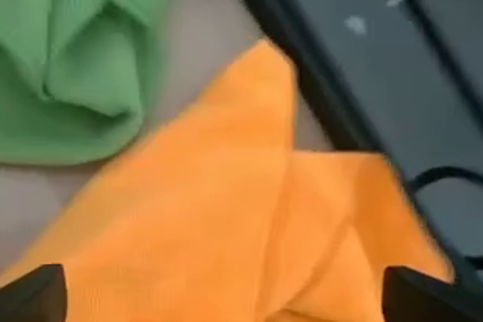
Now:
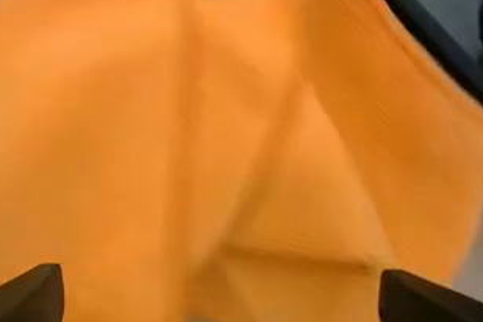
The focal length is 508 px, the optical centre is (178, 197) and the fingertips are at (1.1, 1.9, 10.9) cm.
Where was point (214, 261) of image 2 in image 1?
[275, 318]
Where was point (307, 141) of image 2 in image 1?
[348, 254]
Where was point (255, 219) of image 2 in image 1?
[308, 296]
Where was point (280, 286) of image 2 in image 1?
out of view
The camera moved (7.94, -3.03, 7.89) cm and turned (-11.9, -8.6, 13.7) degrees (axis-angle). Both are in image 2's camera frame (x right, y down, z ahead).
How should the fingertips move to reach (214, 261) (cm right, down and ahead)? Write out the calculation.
Same point in image 1: (275, 318)
Lens distortion: small
Without the rotation = (275, 318) rotated by (11.9, 8.6, -13.7) degrees = (368, 178)
Shift in x = 368 − 214 = 154 px
Pixels from centre = 368 − 178 = 190 px
Depth = (focal length × move right − pixels from centre × move ahead) ÷ shift = (508 × 7.94 − 190 × 7.89) ÷ 154 = (4033.52 − 1499.1) ÷ 154 = 2534.42 ÷ 154 = 16.5 cm
Right of the camera = (x − centre x) × depth ÷ focal length = (214 − 178) × 16.5 ÷ 508 = 1.2 cm
Down from the camera = (y − centre y) × depth ÷ focal length = (261 − 197) × 16.5 ÷ 508 = 2.1 cm
Offset = (right, down, depth) − fingertips = (1.2, 2.1, 16.5) − (1.1, 1.9, 10.9) = (0.1, 0.2, 5.6) cm
Would the fingertips close on that exact spot? no
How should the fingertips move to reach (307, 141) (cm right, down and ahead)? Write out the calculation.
Same point in image 1: (348, 254)
Lens distortion: small
Without the rotation = (348, 254) rotated by (11.9, 8.6, -13.7) degrees = (436, 95)
Shift in x = 436 − 307 = 129 px
Pixels from centre = 436 − 178 = 258 px
Depth = (focal length × move right − pixels from centre × move ahead) ÷ shift = (508 × 7.94 − 258 × 7.89) ÷ 129 = (4033.52 − 2035.62) ÷ 129 = 1997.9 ÷ 129 = 15.5 cm
Right of the camera = (x − centre x) × depth ÷ focal length = (307 − 178) × 15.5 ÷ 508 = 3.9 cm
Down from the camera = (y − centre y) × depth ÷ focal length = (141 − 197) × 15.5 ÷ 508 = -1.7 cm
Offset = (right, down, depth) − fingertips = (3.9, -1.7, 15.5) − (1.1, 1.9, 10.9) = (2.8, -3.6, 4.6) cm
Would the fingertips close on that exact spot? no
